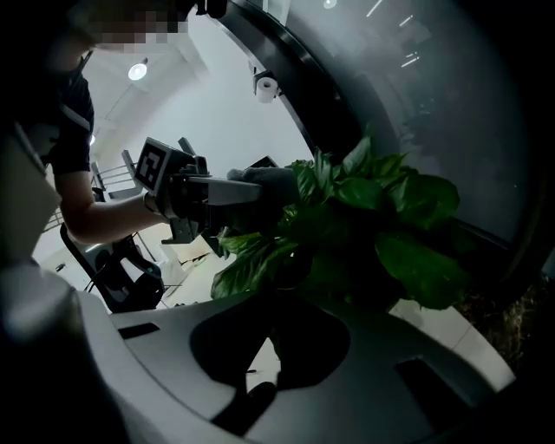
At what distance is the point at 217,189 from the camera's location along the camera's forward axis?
0.476ft

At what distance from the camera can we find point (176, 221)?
17.3cm

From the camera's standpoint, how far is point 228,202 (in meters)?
0.15

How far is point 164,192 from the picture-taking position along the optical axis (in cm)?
13.6

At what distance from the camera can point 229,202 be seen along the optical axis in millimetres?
150

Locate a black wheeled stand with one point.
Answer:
(120, 269)
